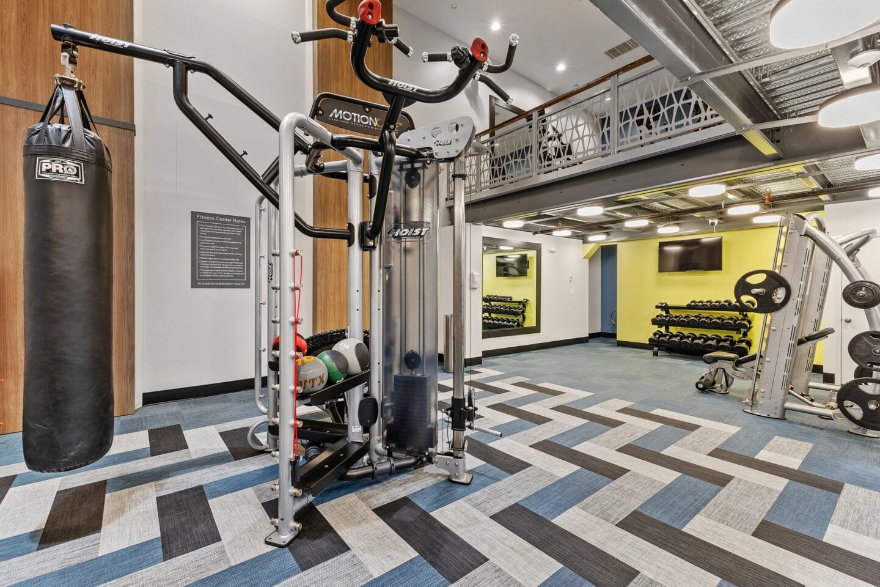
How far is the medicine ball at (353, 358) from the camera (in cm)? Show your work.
Opposite edges: (343, 339), (364, 370)
Actual size ≈ 22.9 cm
Apparent size = sqrt((364 - 343)^2 + (370 - 339)^2) = 37 px
Focal length ≈ 370 px
Depth = focal length * actual size / apparent size = 370 * 22.9 / 37 = 229.0 cm
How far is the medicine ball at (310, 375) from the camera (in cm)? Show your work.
Opposite edges: (307, 355), (307, 394)
Actual size ≈ 20.6 cm
Apparent size = 394 - 355 = 39 px
Depth = focal length * actual size / apparent size = 370 * 20.6 / 39 = 195.4 cm
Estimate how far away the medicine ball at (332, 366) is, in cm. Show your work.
Opposite edges: (327, 349), (342, 379)
Actual size ≈ 19.2 cm
Apparent size = sqrt((342 - 327)^2 + (379 - 349)^2) = 34 px
Depth = focal length * actual size / apparent size = 370 * 19.2 / 34 = 208.9 cm
